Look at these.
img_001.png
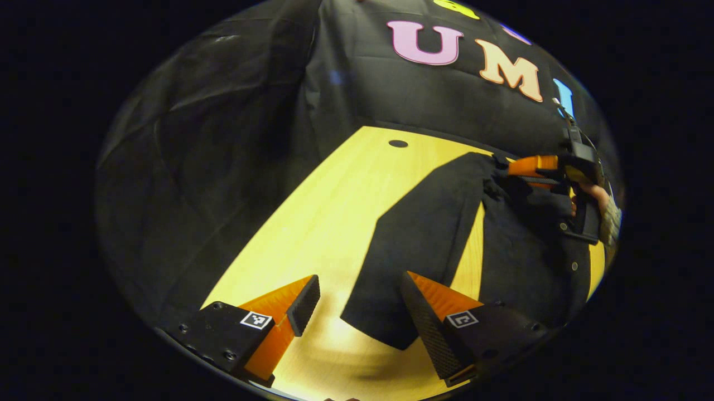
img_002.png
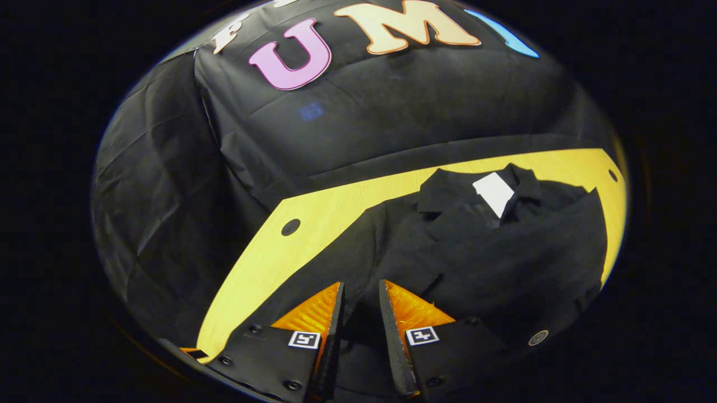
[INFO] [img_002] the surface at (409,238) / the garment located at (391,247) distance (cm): 2.5
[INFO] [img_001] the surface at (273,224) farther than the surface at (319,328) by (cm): 9.0
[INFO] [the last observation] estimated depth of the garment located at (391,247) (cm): 21.8
